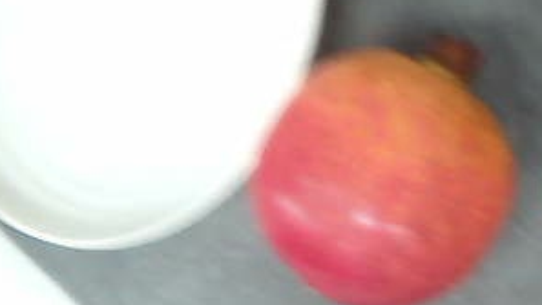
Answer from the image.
If you cut the photo in half but wanted to keep the fruit at [382, 189], which half would you keep, right or left?
(a) right
(b) left
(a)
After spinning the image half a turn, is the fruit at [382, 189] on the left-hand side?
(a) yes
(b) no
(a)
